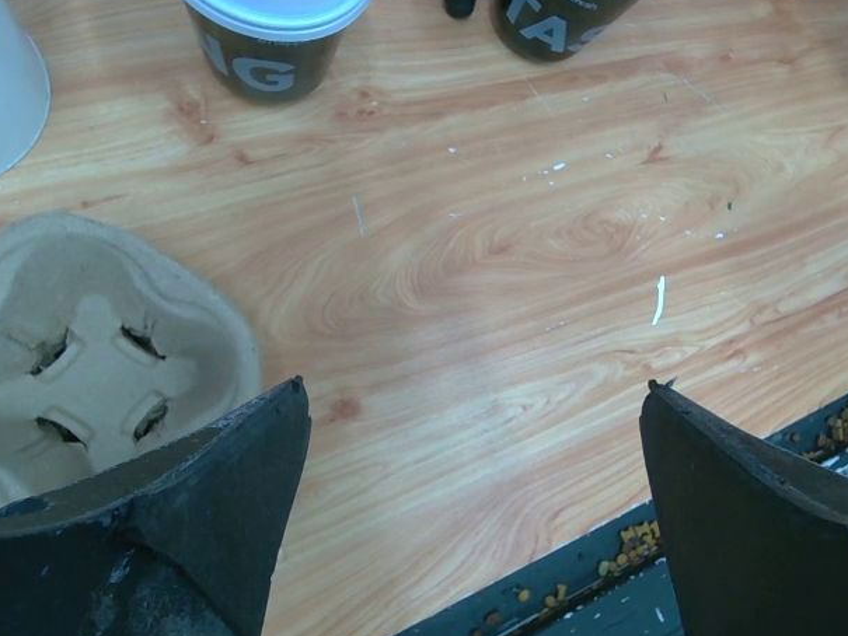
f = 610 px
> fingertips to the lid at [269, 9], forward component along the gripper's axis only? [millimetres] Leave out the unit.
160
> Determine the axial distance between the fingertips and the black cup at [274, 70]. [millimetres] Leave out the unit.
184
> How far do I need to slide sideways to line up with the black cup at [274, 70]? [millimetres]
left by 94
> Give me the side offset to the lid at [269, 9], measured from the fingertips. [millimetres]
left by 81
